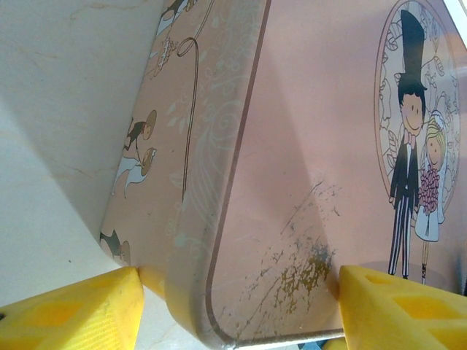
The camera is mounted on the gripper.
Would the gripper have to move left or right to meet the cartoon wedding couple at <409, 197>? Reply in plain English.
The cartoon wedding couple at <409, 197> lies to the gripper's right.
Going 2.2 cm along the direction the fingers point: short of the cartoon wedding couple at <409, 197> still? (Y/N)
Y
